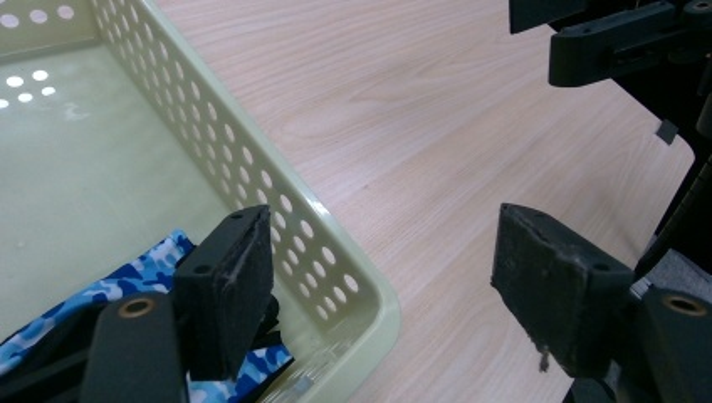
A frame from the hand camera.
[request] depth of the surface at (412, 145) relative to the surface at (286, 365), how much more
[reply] around 0.127 metres
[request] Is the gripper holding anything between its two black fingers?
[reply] No, the space between the two fingers is empty.
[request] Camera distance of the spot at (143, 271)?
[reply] around 0.176 metres
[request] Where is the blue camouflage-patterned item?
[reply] It is in the pale green plastic basket.
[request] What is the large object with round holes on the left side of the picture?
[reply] It is a pale green plastic basket.
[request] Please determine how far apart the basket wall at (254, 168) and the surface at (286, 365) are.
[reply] around 0.096 metres
